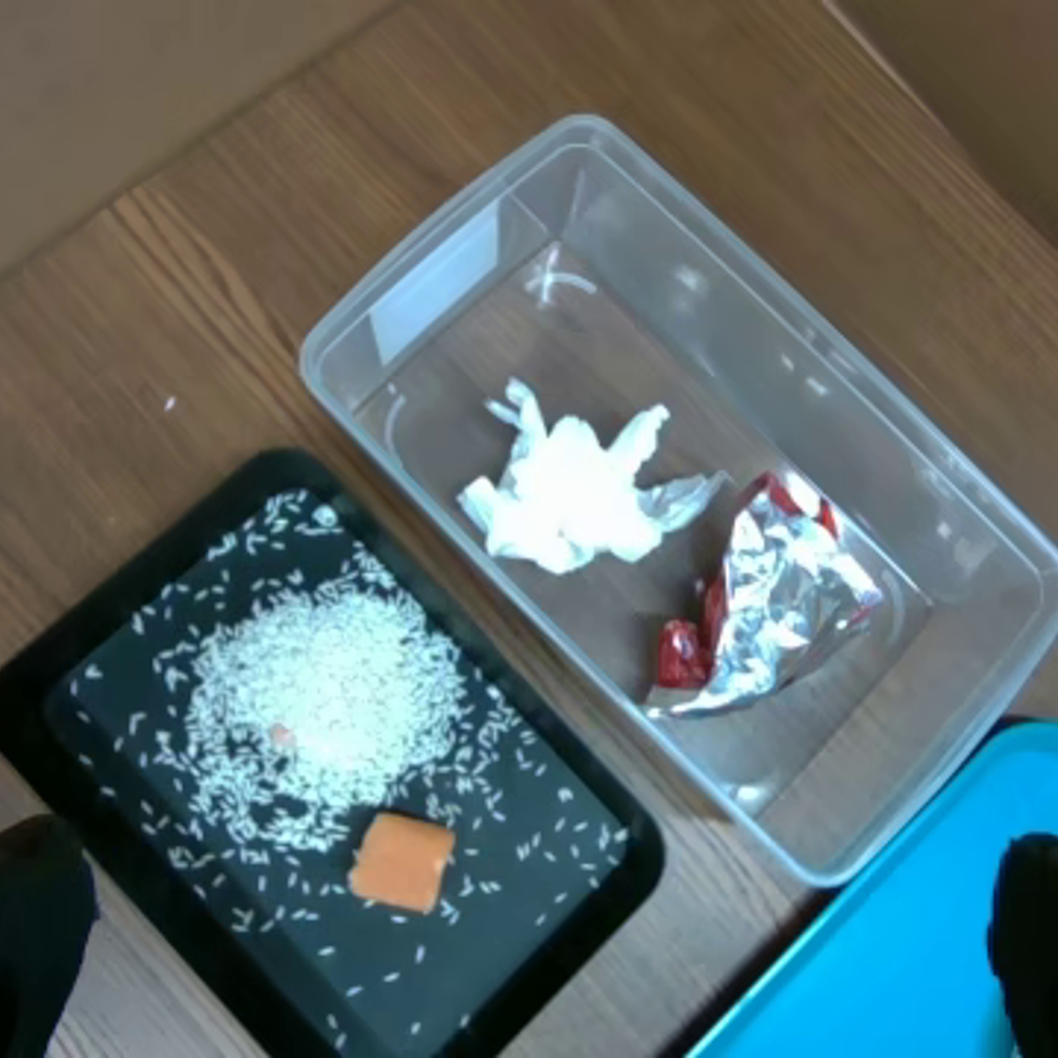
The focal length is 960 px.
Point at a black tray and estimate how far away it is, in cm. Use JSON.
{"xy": [459, 980], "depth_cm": 44.6}
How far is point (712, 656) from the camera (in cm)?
43.5
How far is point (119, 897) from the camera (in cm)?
43.5
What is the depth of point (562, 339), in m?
0.516
